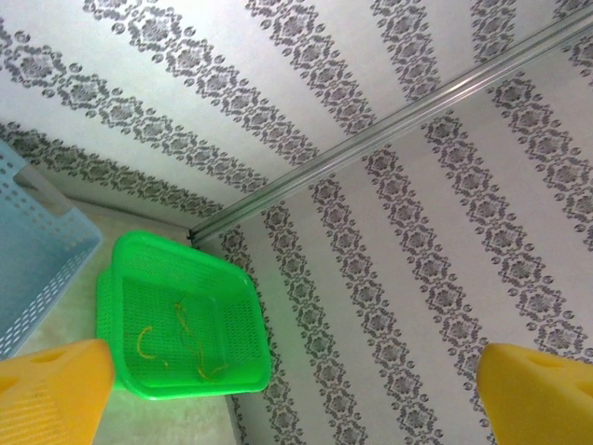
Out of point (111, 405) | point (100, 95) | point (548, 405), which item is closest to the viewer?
point (548, 405)

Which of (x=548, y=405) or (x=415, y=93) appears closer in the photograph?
(x=548, y=405)

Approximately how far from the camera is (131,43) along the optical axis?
440 millimetres

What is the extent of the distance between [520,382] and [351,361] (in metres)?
0.694

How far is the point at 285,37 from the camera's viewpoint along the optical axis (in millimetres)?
506

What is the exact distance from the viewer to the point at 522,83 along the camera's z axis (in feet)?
2.219

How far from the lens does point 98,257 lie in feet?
2.060

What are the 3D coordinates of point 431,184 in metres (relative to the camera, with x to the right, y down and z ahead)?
(0.264, -0.075, 0.721)

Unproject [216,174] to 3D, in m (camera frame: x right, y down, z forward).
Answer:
(-0.165, -0.098, 0.757)

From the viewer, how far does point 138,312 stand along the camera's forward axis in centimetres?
64.2

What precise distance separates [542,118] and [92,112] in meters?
0.738

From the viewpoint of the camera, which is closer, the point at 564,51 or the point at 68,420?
the point at 68,420

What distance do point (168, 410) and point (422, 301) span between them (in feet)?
1.614

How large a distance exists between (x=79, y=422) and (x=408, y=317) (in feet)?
2.230

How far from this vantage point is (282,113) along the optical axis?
648mm

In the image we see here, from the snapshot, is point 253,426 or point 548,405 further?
point 253,426

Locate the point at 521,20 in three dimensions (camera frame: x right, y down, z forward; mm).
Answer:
(382, -342, 625)

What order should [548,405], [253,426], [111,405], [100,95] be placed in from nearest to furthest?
[548,405] → [100,95] → [111,405] → [253,426]

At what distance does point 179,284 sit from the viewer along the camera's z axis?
749mm

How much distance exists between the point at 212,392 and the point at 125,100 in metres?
0.463

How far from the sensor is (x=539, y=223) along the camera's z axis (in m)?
0.626

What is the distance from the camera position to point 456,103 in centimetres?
72.3

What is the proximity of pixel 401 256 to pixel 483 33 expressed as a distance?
1.359 feet
